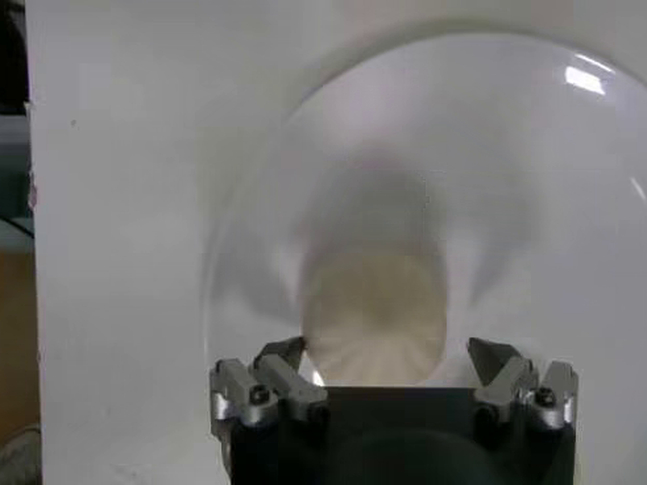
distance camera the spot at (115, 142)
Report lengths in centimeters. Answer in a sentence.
The estimated depth of the spot at (115, 142) from the camera is 25.2 centimeters.
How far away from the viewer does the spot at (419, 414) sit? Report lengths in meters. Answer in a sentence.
The spot at (419, 414) sits 0.146 meters from the camera.
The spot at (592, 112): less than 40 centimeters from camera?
yep
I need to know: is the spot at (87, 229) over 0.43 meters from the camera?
nope
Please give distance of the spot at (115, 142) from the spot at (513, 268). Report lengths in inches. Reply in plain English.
Straight-line distance, the spot at (115, 142) to the spot at (513, 268): 9.4 inches.
